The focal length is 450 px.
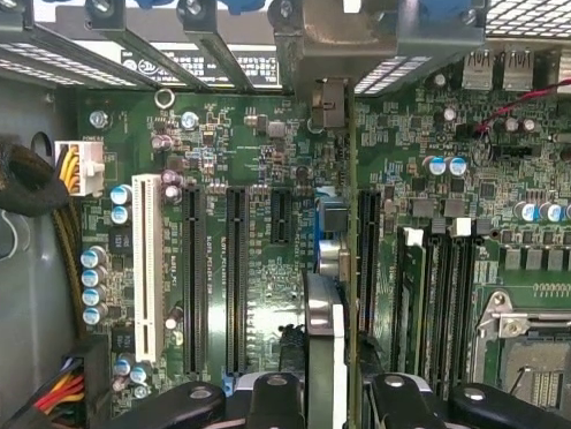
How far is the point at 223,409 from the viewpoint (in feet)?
0.321

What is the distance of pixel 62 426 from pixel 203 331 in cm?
6.8

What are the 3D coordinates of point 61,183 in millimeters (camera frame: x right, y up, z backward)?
(-87, 12, -179)

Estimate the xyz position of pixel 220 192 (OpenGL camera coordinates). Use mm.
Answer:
(-30, 11, -214)

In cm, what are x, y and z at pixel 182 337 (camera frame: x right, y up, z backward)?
(-5.0, -5.9, -22.3)

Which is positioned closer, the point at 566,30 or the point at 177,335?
the point at 566,30

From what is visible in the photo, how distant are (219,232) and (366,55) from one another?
0.424 feet

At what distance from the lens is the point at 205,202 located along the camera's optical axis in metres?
0.214

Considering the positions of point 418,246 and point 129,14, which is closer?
point 129,14

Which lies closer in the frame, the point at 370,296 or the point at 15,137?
the point at 15,137

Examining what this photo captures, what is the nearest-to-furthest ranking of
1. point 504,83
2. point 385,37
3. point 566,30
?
point 385,37
point 566,30
point 504,83

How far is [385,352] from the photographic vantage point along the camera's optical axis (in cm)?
22.2

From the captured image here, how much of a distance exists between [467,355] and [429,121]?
116mm

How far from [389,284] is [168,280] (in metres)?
0.106

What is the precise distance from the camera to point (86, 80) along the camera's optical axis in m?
0.180

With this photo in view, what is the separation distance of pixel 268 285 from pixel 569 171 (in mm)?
154

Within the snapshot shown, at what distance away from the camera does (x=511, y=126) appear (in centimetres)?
19.7

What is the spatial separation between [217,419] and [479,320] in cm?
16.6

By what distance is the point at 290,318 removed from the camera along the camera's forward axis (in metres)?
0.222

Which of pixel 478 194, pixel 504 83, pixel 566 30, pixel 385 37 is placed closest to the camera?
pixel 385 37

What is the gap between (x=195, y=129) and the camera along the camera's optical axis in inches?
8.29

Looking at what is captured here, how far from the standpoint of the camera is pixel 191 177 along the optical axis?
21.3 cm

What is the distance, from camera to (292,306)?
0.725 ft
